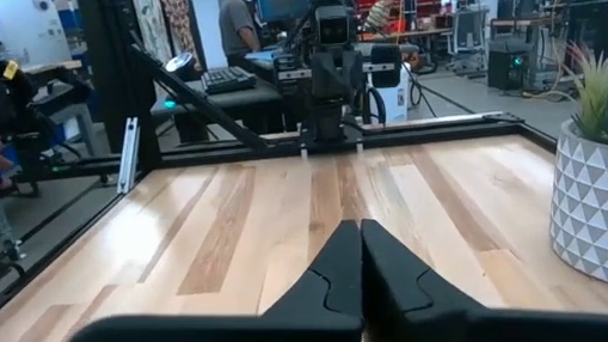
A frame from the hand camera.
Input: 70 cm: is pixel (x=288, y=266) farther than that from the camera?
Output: No
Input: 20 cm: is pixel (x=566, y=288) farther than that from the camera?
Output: Yes
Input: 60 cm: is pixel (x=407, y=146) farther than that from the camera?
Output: Yes
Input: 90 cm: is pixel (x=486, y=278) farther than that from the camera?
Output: No
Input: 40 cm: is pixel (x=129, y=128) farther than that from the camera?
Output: Yes
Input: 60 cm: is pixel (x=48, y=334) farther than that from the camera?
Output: No
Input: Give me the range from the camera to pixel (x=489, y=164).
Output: 61.3 cm
